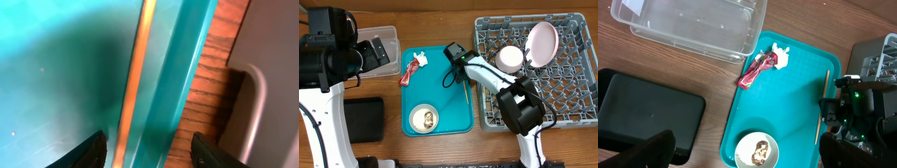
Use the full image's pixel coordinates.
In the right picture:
<question>What's the distance between the gripper's fingertips and the tray at pixel (x=794, y=107)? I need it in millimeters. Tell me briefly.</question>
<answer>409 mm.</answer>
